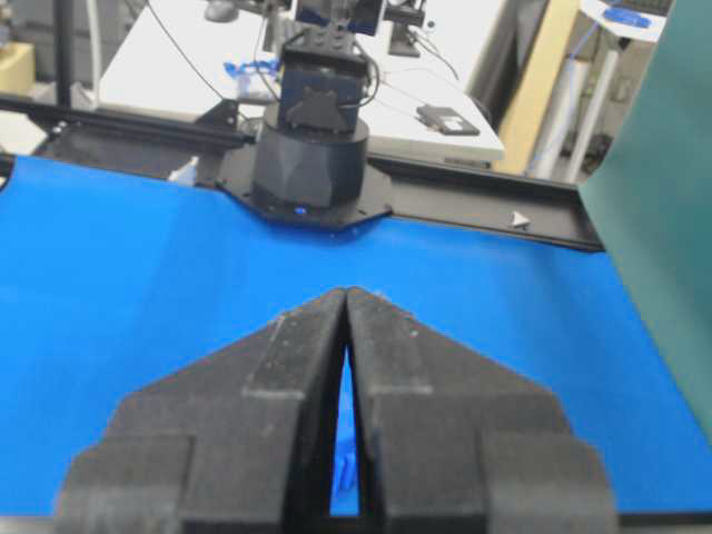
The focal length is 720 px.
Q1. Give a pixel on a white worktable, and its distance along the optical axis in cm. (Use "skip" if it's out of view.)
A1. (x=218, y=68), 121.1 cm

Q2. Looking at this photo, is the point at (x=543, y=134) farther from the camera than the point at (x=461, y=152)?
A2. Yes

